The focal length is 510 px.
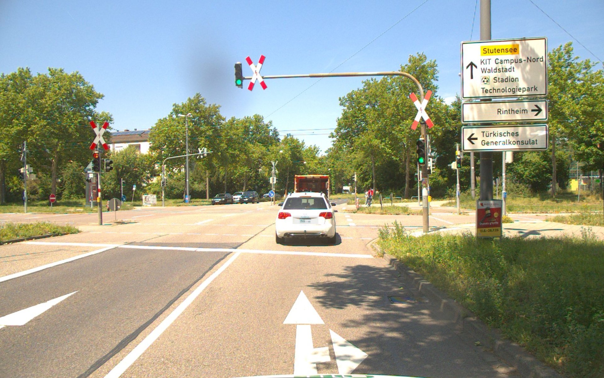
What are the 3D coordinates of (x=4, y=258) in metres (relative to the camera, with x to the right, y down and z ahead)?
(-6.98, 1.59, 11.70)

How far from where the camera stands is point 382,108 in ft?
182

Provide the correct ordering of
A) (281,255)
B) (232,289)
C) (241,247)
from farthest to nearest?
1. (241,247)
2. (281,255)
3. (232,289)

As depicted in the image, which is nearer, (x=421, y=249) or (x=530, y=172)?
(x=421, y=249)

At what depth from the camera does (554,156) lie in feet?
155

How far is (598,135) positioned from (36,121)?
198ft

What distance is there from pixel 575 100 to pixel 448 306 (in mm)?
45596

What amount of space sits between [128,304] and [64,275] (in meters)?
3.34

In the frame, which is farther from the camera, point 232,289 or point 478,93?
point 478,93

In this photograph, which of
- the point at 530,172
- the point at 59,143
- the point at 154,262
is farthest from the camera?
the point at 59,143

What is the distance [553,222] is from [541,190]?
39.4 m

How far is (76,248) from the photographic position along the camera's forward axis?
13.7 meters

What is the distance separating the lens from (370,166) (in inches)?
2793

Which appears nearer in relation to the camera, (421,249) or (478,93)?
(421,249)

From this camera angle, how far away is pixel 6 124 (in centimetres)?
5860

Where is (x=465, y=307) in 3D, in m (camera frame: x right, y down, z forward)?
(1.93, 1.41, 6.17)

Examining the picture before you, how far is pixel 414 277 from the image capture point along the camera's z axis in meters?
8.65

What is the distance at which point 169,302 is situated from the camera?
6.97 metres

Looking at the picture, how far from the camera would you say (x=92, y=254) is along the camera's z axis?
12172 millimetres

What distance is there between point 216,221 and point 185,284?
51.9 ft

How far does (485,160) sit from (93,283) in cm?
5967

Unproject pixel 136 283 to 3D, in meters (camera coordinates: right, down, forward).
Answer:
(-2.84, 1.55, 8.46)

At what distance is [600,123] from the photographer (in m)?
43.4
